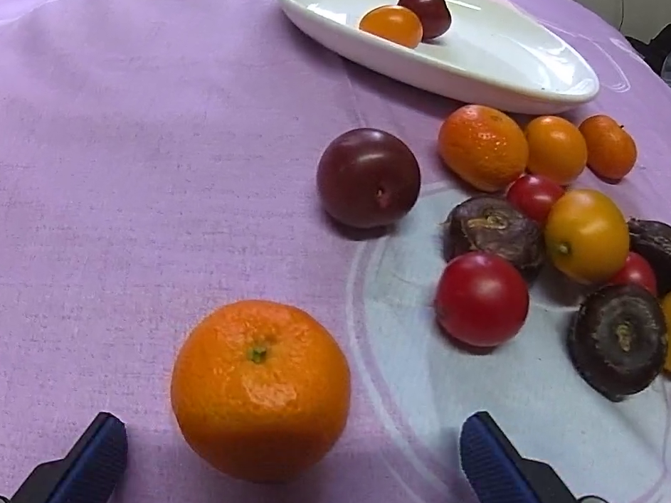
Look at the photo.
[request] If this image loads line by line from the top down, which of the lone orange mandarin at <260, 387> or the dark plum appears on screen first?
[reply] The dark plum.
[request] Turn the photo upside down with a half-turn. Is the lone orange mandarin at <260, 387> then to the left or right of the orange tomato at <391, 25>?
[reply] Right.
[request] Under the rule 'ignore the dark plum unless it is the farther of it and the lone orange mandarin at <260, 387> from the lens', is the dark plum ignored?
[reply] No.
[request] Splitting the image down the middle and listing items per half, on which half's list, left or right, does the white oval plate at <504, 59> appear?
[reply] Right.
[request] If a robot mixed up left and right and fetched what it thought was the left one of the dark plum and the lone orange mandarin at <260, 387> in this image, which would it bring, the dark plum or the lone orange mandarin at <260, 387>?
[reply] The dark plum.
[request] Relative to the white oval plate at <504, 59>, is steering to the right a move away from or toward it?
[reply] Toward.
